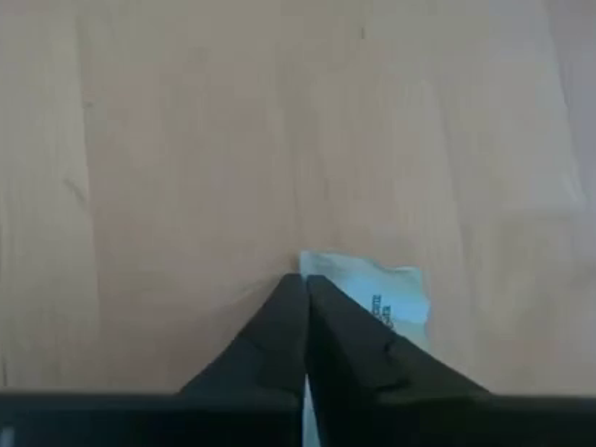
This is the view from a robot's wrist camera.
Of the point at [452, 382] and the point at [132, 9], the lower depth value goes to the point at [452, 382].
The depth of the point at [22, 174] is 0.080 m.
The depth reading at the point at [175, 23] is 0.093 m.
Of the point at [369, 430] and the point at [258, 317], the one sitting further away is the point at [258, 317].
